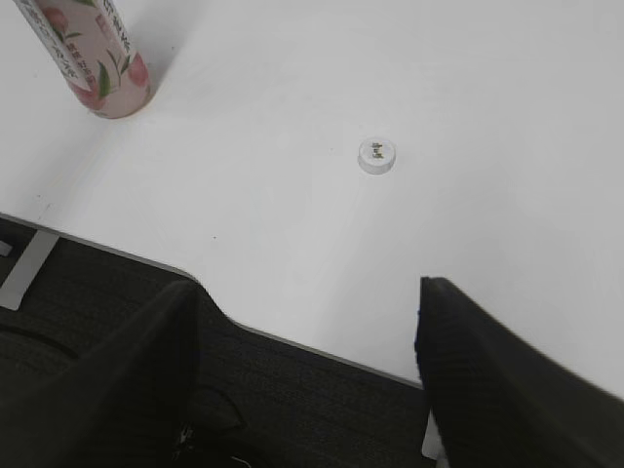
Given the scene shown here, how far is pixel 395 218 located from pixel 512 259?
8.9 cm

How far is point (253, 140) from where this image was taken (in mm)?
407

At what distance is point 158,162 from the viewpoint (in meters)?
0.40

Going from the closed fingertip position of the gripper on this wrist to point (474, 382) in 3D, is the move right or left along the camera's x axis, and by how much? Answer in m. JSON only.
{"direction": "right", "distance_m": 0.030}

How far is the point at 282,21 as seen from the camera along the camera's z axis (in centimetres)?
46.7

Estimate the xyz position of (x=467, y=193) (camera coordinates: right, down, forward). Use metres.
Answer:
(0.120, -0.018, 0.377)

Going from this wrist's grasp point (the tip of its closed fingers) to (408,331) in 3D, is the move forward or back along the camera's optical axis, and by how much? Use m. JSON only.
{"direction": "forward", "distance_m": 0.211}

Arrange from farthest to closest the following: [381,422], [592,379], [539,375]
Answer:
[381,422] > [592,379] > [539,375]

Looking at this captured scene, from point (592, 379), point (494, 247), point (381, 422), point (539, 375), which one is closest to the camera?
point (539, 375)

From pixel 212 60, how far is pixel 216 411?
82.9 cm

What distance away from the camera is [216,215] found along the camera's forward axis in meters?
0.38

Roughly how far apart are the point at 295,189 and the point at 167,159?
11.3 cm

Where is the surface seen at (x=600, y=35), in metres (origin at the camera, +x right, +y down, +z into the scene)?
(0.262, -0.165, 0.441)

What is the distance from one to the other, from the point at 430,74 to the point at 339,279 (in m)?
0.21

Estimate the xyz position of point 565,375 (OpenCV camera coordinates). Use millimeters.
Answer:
(41, 26, 78)

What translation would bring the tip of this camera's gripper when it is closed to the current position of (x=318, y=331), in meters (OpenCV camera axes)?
(0.004, 0.055, 0.213)

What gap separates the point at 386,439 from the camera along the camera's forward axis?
3.296ft

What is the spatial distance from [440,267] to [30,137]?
36.0 cm

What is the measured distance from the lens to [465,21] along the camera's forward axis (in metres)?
0.46

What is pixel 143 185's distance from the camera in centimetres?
39.2

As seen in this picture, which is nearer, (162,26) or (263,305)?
(263,305)

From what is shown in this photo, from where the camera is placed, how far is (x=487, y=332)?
0.09 metres

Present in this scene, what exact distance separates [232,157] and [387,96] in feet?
0.48

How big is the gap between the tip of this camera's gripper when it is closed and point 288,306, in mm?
226

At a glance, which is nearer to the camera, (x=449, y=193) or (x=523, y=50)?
(x=449, y=193)

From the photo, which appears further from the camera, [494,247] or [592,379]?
[494,247]

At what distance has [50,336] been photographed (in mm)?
1111
